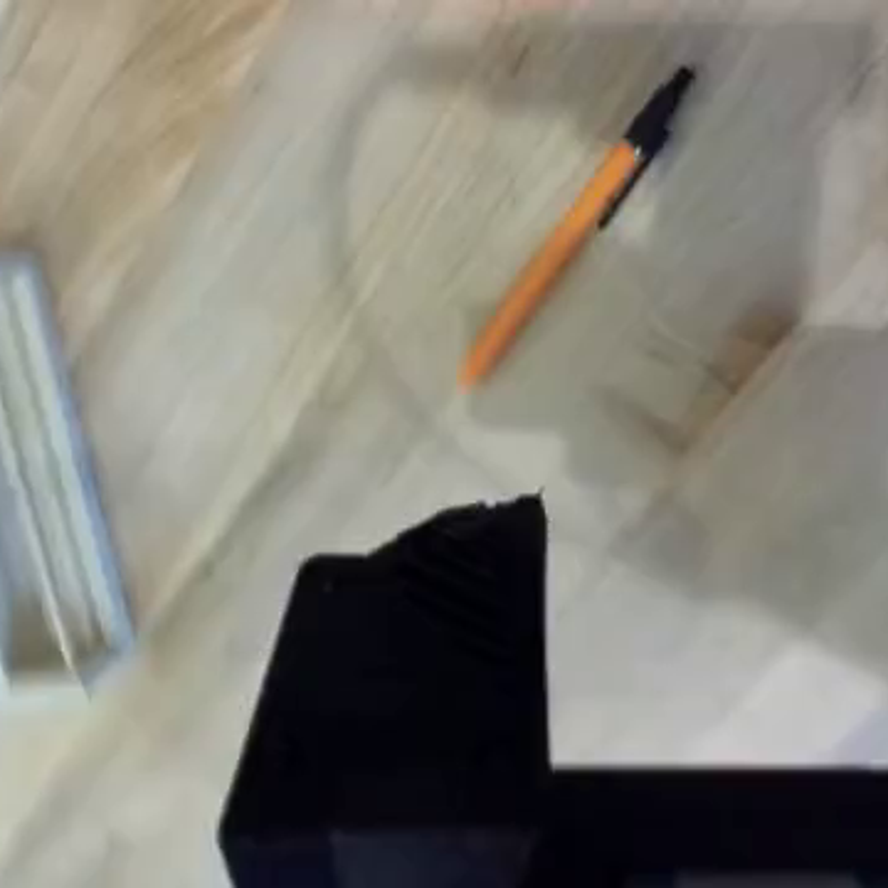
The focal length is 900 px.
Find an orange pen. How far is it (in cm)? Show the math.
Pixel: (630, 159)
Edge pixels: (460, 386), (692, 73)
Size in the image = √((692 - 460)² + (386 - 73)²) = 390 px
Actual size ≈ 15.0 cm
Depth = focal length × actual size / size in the image = 900 × 15.0 / 390 = 34.6 cm
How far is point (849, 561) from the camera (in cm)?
37.9
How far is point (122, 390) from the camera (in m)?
0.392
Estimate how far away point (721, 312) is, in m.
0.357
